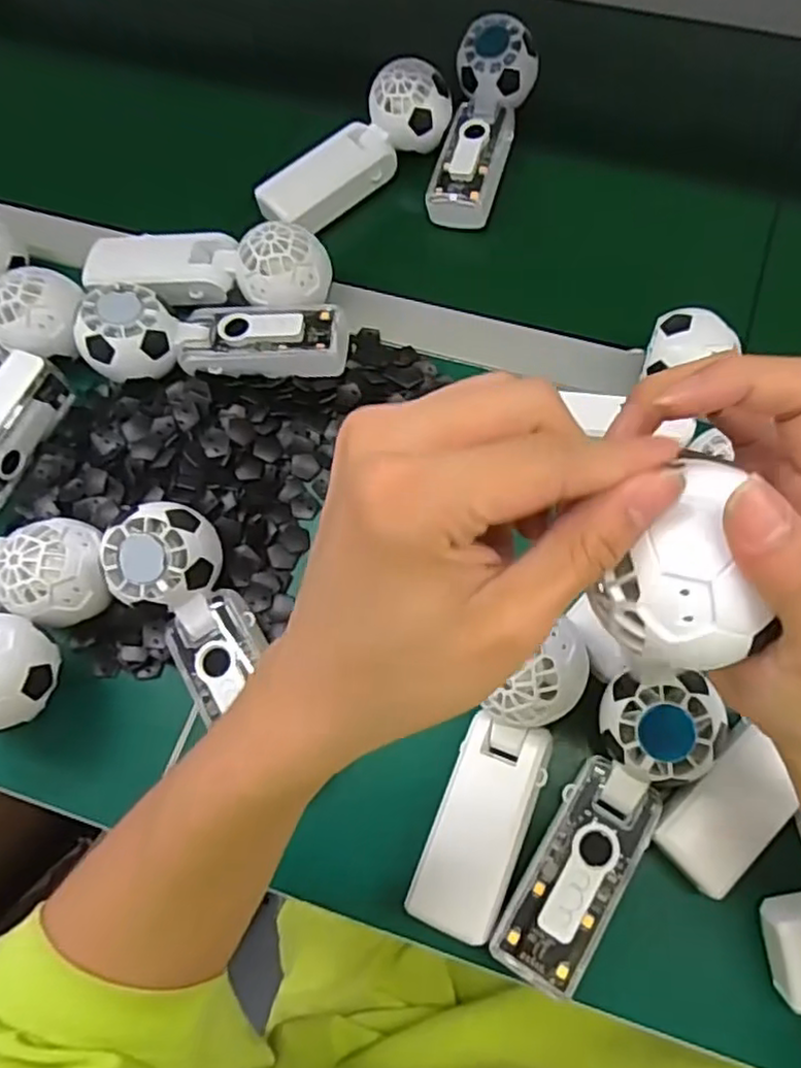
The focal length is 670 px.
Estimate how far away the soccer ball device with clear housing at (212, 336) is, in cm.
44.9
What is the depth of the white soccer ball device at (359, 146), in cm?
51.0
